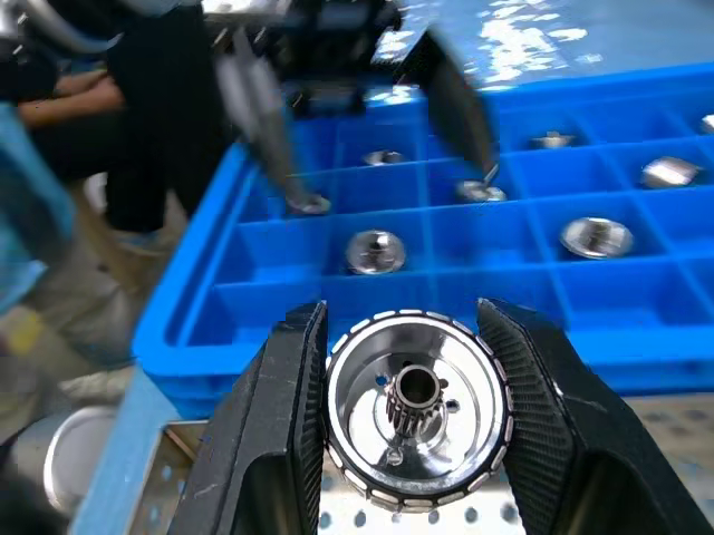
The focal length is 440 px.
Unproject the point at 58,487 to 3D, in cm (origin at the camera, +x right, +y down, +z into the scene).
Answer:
(-19.9, 15.0, 29.4)

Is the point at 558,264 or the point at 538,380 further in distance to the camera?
the point at 558,264

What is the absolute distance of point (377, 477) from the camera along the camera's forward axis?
73 mm

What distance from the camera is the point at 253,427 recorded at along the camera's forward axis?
6.2cm

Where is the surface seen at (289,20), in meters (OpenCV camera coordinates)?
(-0.022, -0.089, 0.156)

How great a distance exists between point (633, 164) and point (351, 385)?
0.802 feet

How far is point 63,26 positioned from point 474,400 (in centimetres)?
30.4

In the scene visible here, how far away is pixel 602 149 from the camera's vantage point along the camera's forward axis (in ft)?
0.813

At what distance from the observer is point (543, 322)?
8.0 centimetres

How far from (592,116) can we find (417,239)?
152 millimetres

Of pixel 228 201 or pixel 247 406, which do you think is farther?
pixel 228 201

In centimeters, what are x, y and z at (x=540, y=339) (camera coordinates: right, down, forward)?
(3.3, 1.2, 7.5)

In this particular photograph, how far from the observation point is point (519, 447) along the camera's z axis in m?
0.076

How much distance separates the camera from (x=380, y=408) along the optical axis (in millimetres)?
83

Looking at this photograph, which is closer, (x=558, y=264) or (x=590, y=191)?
(x=558, y=264)

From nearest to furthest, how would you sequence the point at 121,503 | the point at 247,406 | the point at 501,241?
the point at 247,406
the point at 121,503
the point at 501,241

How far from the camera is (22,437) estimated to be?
314mm

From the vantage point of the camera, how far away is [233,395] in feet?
0.223

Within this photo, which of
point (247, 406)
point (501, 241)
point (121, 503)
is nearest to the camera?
point (247, 406)

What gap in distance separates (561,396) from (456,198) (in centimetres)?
21.5

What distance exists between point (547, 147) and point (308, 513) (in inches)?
11.00

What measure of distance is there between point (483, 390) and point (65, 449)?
343 millimetres

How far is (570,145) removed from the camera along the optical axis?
27.8 centimetres
